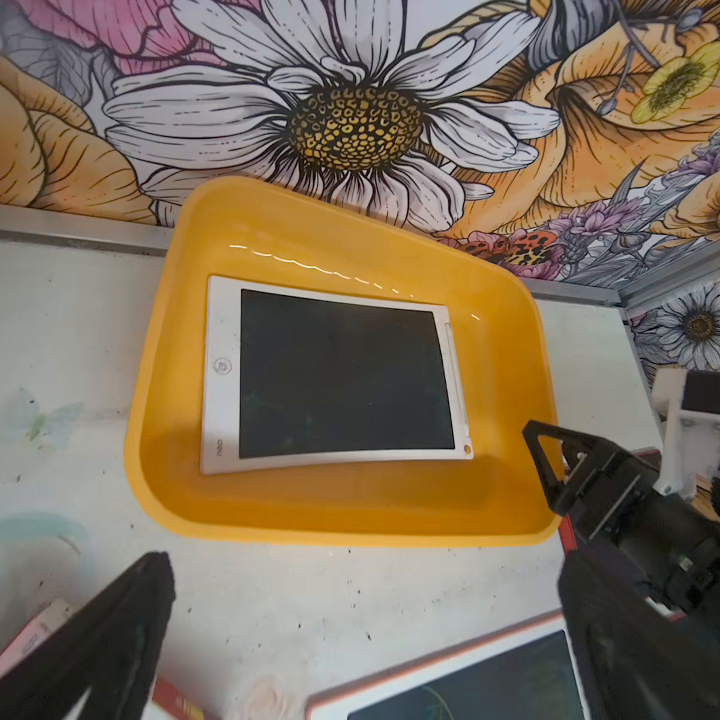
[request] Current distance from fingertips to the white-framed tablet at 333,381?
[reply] 26.8 centimeters
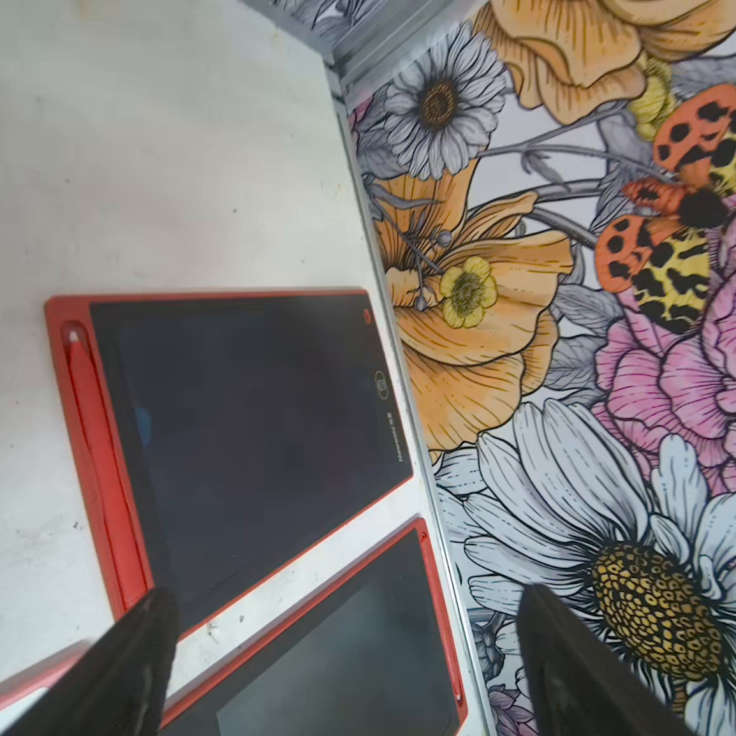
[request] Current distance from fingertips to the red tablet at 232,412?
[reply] 15.3 centimeters
